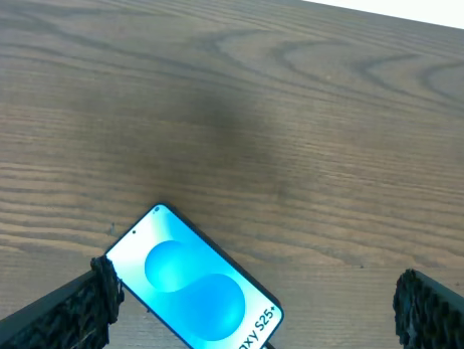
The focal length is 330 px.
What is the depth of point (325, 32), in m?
0.436
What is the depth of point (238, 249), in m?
0.315
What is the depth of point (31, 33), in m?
0.355
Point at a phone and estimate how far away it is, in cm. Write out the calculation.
Pixel: (207, 299)
Endpoints: (164, 322), (226, 254)
Size in pixels = sqrt((226 - 164)**2 + (322 - 254)**2) = 92 px
True size ~ 7.7 cm
Distance from the camera = focal length * true size / size in pixels = 330 * 7.7 / 92 = 27.6 cm
